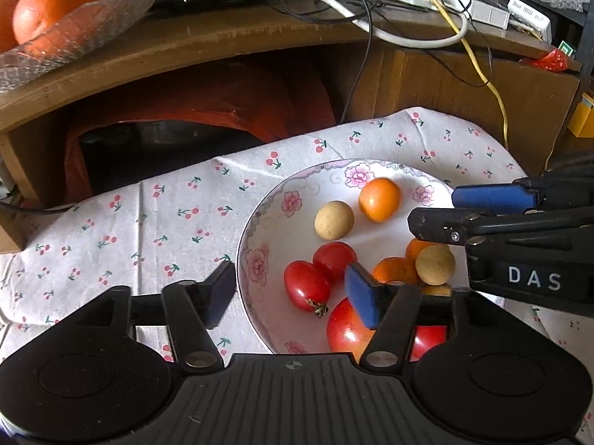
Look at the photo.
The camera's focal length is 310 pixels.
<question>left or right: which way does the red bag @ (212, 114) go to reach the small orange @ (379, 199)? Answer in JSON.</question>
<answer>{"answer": "right"}</answer>
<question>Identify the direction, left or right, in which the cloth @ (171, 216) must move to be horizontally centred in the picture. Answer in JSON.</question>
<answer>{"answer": "right"}</answer>
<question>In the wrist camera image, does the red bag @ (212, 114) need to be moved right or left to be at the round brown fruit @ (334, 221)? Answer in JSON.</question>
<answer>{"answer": "right"}</answer>
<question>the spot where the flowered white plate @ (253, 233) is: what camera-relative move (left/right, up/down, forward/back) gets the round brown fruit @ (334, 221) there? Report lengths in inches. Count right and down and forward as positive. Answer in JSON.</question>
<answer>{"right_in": -2.1, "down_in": 0.3, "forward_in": -0.7}</answer>
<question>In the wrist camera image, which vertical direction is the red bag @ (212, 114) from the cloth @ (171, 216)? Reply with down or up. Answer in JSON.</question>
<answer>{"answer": "up"}</answer>
